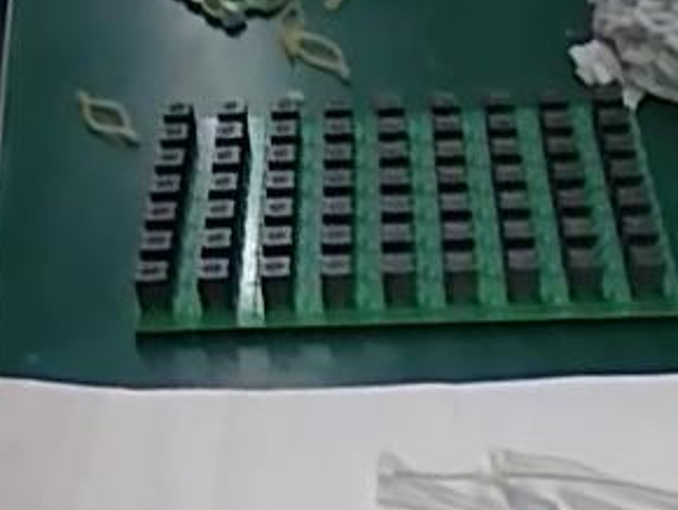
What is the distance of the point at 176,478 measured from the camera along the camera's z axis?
40.8 centimetres

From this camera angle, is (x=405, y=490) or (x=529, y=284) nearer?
(x=405, y=490)

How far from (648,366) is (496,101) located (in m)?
0.14

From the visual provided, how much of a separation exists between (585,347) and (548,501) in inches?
3.03

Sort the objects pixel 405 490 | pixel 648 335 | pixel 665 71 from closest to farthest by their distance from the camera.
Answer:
pixel 405 490
pixel 648 335
pixel 665 71

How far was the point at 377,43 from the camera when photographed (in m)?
0.60

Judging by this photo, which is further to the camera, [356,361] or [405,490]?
[356,361]

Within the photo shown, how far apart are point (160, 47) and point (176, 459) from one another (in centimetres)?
24.5

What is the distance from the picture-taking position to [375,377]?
0.44 m

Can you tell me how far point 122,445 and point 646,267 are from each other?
0.619 feet

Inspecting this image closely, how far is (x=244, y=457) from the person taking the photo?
414mm

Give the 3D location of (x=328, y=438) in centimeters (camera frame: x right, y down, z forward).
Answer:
(-0.3, 5.9, 41.7)

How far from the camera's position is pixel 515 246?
0.46 meters

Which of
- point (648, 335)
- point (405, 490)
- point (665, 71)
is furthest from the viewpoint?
point (665, 71)

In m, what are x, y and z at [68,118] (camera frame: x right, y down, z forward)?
(-0.117, -0.059, 0.569)

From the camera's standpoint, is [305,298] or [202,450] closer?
[202,450]

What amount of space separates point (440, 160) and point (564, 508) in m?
0.17

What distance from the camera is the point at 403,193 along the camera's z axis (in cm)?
48.0

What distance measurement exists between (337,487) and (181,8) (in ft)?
0.99

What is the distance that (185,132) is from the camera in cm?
51.5

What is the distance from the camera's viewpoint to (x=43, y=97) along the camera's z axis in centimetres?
57.9

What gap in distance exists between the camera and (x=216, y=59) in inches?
23.19

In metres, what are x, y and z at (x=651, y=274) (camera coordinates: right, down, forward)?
(0.109, 0.007, 0.454)
